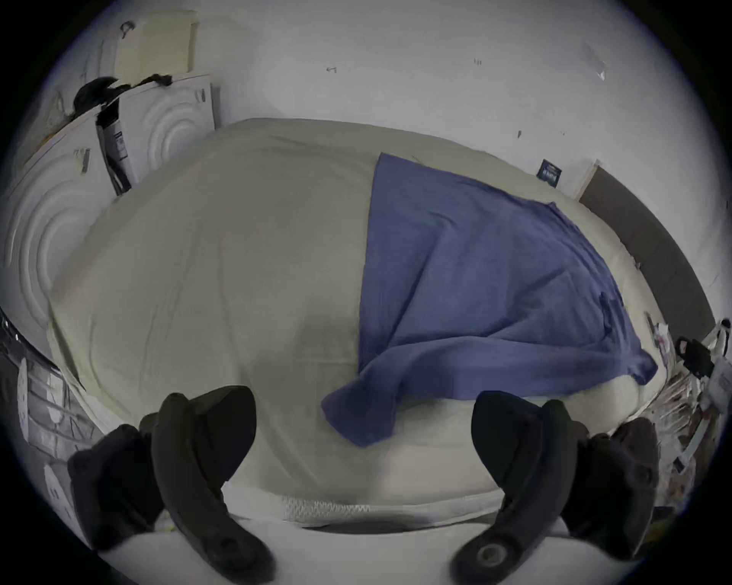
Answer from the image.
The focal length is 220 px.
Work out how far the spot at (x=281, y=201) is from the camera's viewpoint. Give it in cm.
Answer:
roughly 27.5 cm
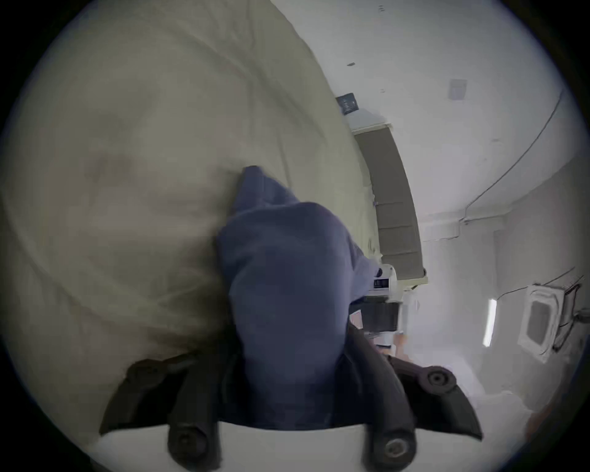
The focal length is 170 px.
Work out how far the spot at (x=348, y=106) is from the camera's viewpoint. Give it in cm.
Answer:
roughly 96.6 cm
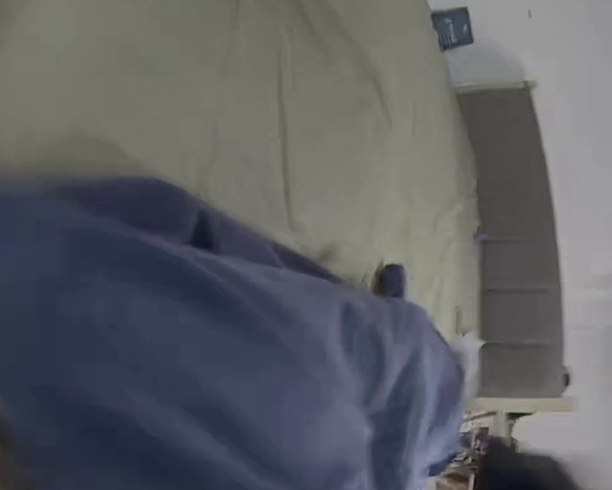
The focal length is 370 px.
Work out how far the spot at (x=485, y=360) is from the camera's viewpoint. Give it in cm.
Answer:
roughly 97.2 cm
